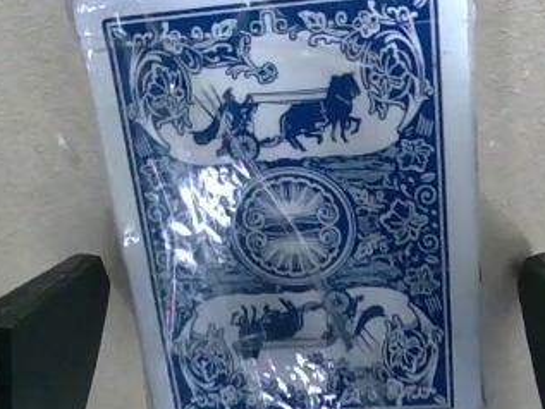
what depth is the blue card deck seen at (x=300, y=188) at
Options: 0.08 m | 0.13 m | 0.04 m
0.13 m
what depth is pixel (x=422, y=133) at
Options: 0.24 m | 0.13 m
0.13 m
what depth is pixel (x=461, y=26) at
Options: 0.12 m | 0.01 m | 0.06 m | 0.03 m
0.12 m
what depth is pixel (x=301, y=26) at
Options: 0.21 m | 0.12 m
0.12 m
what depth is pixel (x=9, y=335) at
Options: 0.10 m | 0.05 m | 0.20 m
0.10 m
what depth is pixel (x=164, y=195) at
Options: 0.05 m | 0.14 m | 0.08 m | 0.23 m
0.14 m
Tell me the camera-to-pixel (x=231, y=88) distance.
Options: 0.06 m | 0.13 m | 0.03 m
0.13 m
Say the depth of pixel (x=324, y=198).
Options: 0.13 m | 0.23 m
0.13 m
